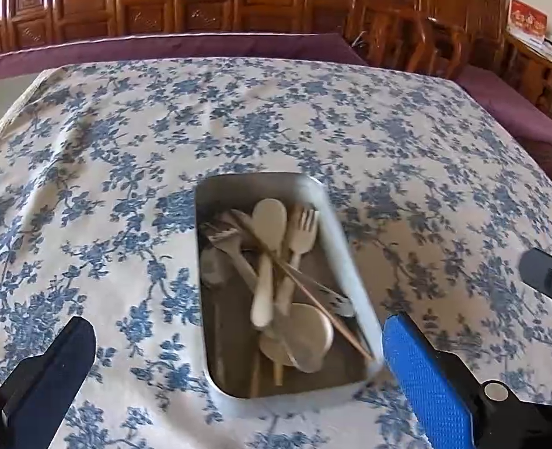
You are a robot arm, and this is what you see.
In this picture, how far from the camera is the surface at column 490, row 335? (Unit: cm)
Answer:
Around 30.3 cm.
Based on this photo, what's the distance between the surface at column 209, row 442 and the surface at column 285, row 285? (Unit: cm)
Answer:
Around 13.9 cm.
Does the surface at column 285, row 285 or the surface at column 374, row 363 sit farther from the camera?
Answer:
The surface at column 285, row 285.
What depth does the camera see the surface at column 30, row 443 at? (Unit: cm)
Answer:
Around 6.0 cm.
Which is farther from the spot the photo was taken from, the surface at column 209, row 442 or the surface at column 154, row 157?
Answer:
The surface at column 154, row 157.
